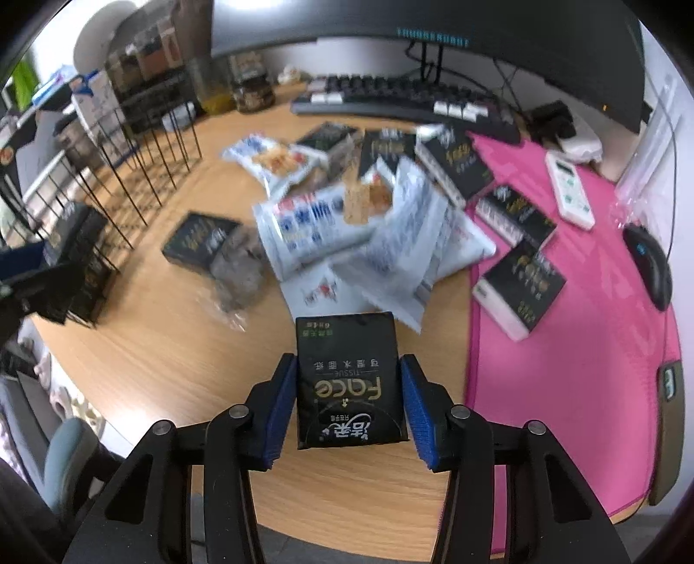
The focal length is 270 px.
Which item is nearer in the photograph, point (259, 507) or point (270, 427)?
point (270, 427)

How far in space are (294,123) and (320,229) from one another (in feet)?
0.746

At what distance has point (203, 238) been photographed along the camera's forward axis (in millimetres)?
181

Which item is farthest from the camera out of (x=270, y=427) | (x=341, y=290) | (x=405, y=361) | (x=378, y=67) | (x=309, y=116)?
(x=378, y=67)

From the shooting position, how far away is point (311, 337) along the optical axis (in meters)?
0.118

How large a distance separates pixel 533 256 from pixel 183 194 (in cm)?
33.5

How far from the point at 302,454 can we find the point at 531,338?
0.534ft

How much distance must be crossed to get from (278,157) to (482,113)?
260 millimetres

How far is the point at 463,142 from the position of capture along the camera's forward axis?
186 millimetres

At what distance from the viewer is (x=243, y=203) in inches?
8.91

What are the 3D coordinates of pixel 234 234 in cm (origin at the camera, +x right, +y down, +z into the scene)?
(-8.3, -4.2, 18.6)

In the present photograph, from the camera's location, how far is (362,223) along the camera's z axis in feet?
0.578

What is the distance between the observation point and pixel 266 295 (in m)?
0.179

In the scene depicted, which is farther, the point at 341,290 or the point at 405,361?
the point at 341,290

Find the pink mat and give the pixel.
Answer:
[586,347]

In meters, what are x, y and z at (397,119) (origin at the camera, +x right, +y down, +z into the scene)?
(0.067, -0.219, 0.290)

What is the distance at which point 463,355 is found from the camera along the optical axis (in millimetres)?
151

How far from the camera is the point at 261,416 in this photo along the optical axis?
75 millimetres
